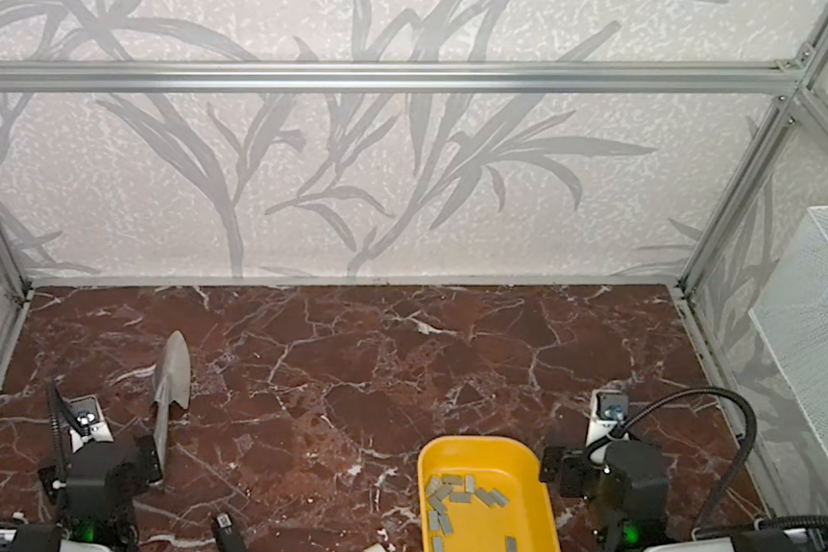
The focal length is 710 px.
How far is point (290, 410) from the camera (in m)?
1.07
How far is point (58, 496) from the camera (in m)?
0.87
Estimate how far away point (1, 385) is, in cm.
110.4
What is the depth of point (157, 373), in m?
1.12
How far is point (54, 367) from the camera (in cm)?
112.7
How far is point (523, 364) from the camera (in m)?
1.14
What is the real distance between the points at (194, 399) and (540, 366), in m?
0.55
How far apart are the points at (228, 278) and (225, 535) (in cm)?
51.9
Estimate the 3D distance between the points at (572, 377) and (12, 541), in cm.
87.1
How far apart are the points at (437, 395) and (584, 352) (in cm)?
26.6
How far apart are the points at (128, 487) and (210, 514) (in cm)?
20.9
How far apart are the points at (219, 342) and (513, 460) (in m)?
0.50
